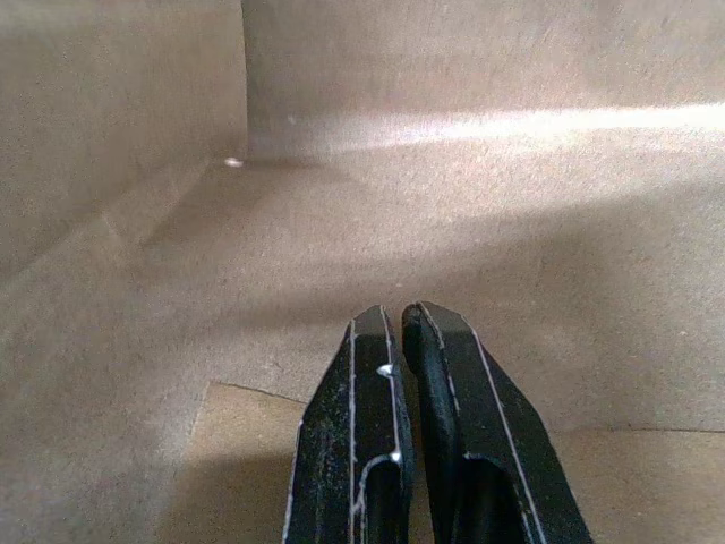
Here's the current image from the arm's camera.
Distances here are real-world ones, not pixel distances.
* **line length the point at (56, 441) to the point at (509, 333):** 3.9 inches
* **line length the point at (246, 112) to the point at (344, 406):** 5.0 inches
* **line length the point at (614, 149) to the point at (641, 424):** 4.1 inches
